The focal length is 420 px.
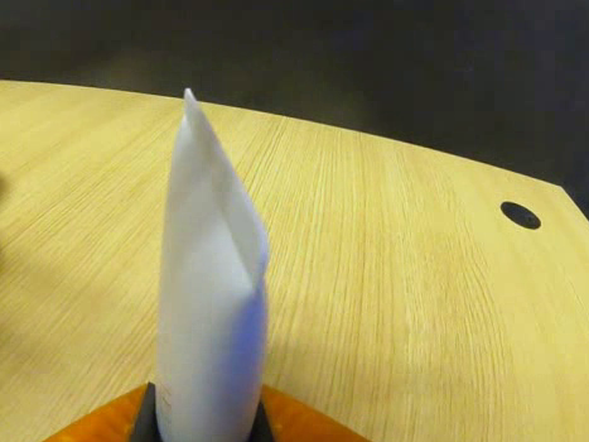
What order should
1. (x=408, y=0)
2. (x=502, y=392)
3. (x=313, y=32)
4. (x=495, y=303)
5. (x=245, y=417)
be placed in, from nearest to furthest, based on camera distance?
(x=245, y=417), (x=502, y=392), (x=495, y=303), (x=408, y=0), (x=313, y=32)

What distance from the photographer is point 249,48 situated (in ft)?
1.473

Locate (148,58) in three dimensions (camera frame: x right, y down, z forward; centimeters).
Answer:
(-18.6, -25.0, 47.3)

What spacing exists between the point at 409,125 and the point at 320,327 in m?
0.357

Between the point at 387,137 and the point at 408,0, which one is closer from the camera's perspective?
the point at 408,0

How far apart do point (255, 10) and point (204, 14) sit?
0.063 metres

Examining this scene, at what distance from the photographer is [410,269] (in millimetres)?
312

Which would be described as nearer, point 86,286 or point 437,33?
point 86,286

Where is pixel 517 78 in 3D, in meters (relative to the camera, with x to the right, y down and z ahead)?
(0.291, -0.190, 0.415)

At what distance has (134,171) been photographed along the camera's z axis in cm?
36.0

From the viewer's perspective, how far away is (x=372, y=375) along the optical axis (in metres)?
0.225

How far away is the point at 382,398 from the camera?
0.696 ft

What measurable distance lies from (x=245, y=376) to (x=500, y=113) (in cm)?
49.7

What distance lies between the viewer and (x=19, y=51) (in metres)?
0.466

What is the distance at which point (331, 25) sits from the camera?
1.356ft

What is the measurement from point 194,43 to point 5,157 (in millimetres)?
280

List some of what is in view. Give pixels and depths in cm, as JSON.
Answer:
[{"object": "light wooden desk", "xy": [419, 278], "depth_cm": 30.5}]

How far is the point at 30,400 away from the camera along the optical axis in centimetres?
16.0
